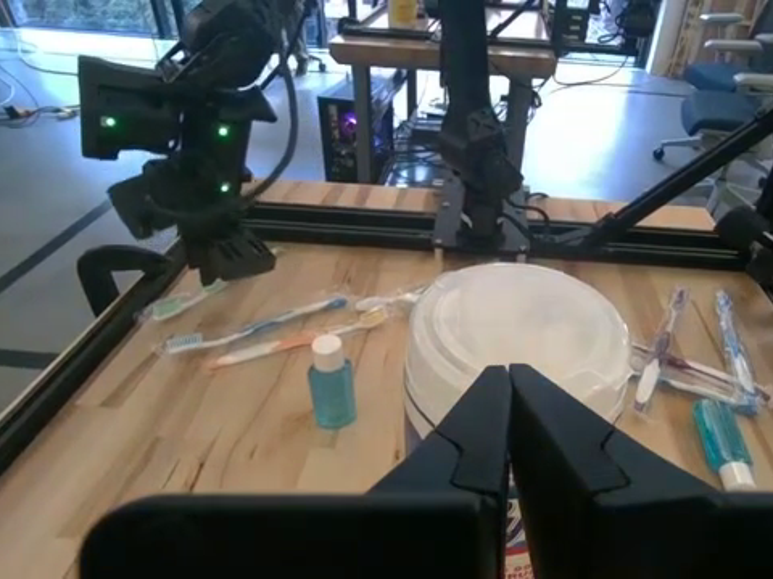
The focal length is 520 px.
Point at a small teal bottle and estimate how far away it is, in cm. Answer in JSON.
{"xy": [329, 375], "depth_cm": 40.7}
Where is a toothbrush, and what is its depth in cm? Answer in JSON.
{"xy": [369, 320], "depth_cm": 56.3}
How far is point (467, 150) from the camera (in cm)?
59.0
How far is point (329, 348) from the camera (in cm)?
40.3
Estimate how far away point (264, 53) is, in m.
0.44
